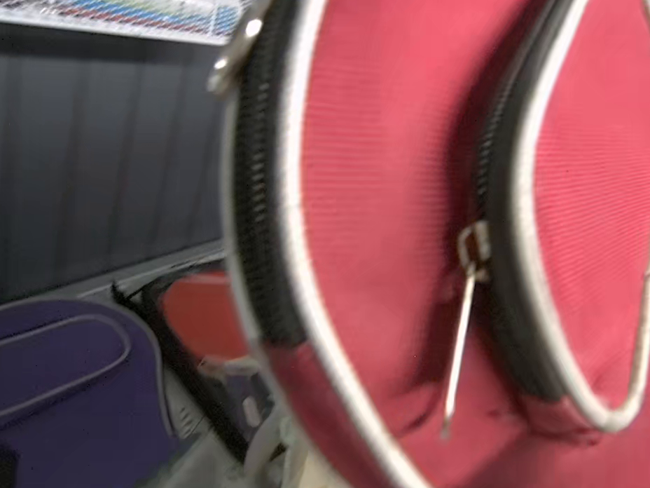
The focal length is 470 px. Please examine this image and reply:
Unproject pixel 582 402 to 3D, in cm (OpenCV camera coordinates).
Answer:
(5.4, 3.2, 9.4)

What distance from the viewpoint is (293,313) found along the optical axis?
3.26 inches

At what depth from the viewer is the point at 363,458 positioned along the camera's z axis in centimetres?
8.6

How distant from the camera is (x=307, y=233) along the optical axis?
8.2 cm

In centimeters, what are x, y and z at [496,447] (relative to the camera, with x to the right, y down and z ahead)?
(3.7, 4.0, 9.9)

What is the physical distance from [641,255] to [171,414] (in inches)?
20.70

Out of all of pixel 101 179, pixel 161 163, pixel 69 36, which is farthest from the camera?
pixel 161 163

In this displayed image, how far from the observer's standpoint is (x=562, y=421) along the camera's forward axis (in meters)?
0.099

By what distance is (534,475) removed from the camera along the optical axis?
0.102m

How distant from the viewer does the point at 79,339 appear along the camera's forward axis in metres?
0.595

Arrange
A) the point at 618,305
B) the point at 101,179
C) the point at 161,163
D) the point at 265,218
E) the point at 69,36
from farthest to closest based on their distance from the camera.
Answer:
the point at 161,163 → the point at 101,179 → the point at 69,36 → the point at 618,305 → the point at 265,218

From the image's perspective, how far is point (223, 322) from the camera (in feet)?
2.137

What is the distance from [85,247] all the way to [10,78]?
22.4 cm

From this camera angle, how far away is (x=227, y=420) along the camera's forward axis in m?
0.559

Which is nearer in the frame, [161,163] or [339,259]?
[339,259]

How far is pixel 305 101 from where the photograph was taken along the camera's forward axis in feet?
0.264

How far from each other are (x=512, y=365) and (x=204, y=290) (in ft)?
2.018

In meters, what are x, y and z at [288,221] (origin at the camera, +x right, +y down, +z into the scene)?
(-0.005, -0.004, 0.080)

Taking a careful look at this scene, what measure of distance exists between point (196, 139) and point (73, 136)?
0.146 m

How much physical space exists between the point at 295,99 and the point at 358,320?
3.7 centimetres

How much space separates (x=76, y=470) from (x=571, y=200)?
51.3 centimetres

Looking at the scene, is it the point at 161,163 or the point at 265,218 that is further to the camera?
the point at 161,163

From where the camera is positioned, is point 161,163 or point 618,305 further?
point 161,163
